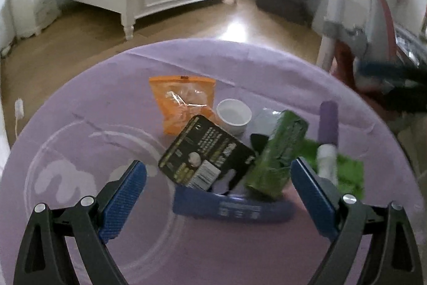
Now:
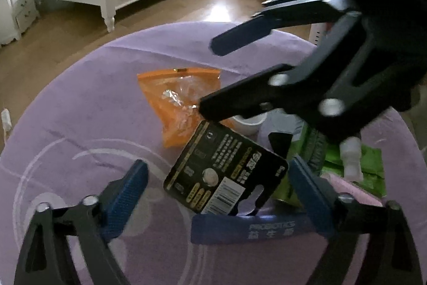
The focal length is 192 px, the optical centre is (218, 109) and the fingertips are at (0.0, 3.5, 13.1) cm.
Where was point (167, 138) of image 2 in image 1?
[166, 127]
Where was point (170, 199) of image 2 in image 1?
[161, 174]
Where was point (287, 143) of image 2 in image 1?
[264, 142]
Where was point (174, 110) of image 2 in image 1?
[173, 106]
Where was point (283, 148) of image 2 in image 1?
[261, 146]
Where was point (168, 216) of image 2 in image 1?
[157, 187]
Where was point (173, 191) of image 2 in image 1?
[165, 169]
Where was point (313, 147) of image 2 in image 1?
[284, 146]
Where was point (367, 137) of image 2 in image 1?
[350, 148]
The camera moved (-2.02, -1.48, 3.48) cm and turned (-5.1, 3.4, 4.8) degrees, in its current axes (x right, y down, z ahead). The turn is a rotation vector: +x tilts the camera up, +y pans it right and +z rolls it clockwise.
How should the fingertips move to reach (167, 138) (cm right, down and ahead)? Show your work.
Same point in image 1: (166, 127)
Lens distortion: small
With the camera's turn undone = (166, 127) rotated by (5.1, -3.4, -4.8) degrees = (155, 115)
Disparity in y = 115 − 138 = -23 px
Pixels from centre = 115 − 109 = 6 px
Depth = (focal length × move down − pixels from centre × move ahead) ÷ disparity = (192 × (-1.48) − 6 × 3.48) ÷ (-23) = (-284.16 − 20.88) ÷ (-23) = -305.04 ÷ (-23) = 13.3 cm
Right of the camera ≈ -3.7 cm
Down from the camera ≈ 2.1 cm
Offset = (right, down, depth) − fingertips = (-3.7, 2.1, 13.3) − (0.0, 3.5, 13.1) = (-3.7, -1.4, 0.2) cm
Would closing now pinch that exact spot? maybe
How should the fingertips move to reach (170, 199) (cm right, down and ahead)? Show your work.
Same point in image 1: (161, 174)
Lens distortion: noticeable, but triangulation still works here
With the camera's turn undone = (161, 174) rotated by (5.1, -3.4, -4.8) degrees = (155, 161)
Disparity in y = 161 − 199 = -38 px
Pixels from centre = 161 − 109 = 52 px
Depth = (focal length × move down − pixels from centre × move ahead) ÷ disparity = (192 × (-1.48) − 52 × 3.48) ÷ (-38) = (-284.16 − 180.96) ÷ (-38) = -465.12 ÷ (-38) = 12.2 cm
Right of the camera ≈ -3.4 cm
Down from the camera ≈ 6.4 cm
Offset = (right, down, depth) − fingertips = (-3.4, 6.4, 12.2) − (0.0, 3.5, 13.1) = (-3.4, 2.9, -0.9) cm
Would closing now pinch that exact spot? no
